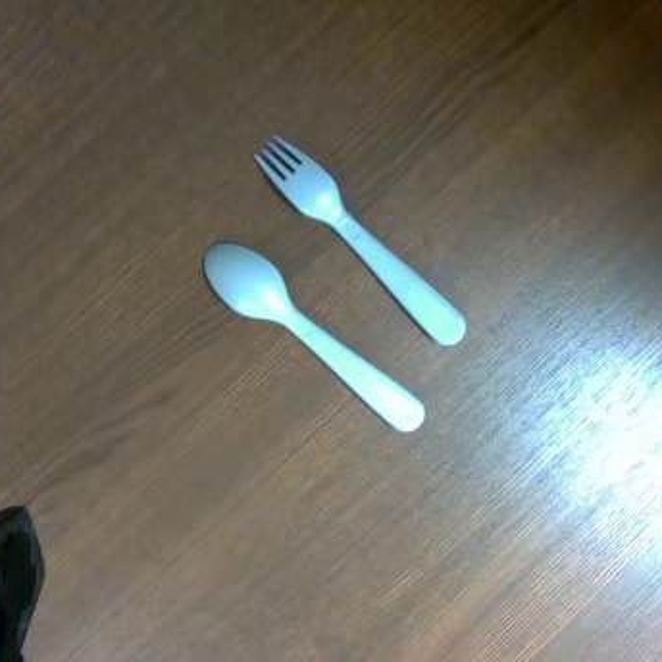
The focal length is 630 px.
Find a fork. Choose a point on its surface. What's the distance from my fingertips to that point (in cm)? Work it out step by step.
Where the fingertips would meet: pixel (339, 543), depth: about 9.5 cm
Fork: pixel (293, 170), depth: about 35.3 cm
Ahead = object depth - fingertip depth = 35.3 - 9.5 = 25.8 cm
Right of the fingertips: about -2.7 cm
Down from the fingertips: about -11.6 cm
Straight-line distance = sqrt(ahead^2 + right^2 + down^2) = sqrt(25.8^2 + (-2.7)^2 + (-11.6)^2) = 28.4 cm
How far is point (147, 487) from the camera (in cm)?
36.7
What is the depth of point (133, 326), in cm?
35.7
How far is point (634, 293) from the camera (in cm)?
39.0
